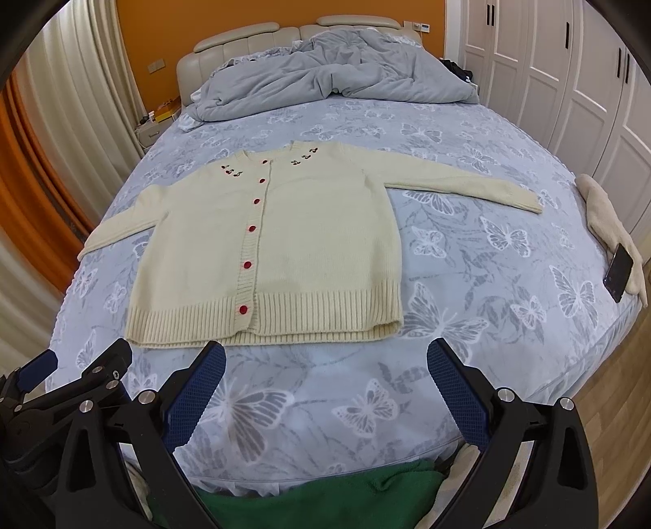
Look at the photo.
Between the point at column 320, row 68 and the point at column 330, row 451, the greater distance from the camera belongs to the point at column 320, row 68.
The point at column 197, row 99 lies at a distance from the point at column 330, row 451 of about one hundred sixty-seven centimetres.
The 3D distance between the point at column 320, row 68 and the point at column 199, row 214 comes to ninety-two centimetres.
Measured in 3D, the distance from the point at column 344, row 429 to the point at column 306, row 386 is seven centimetres.
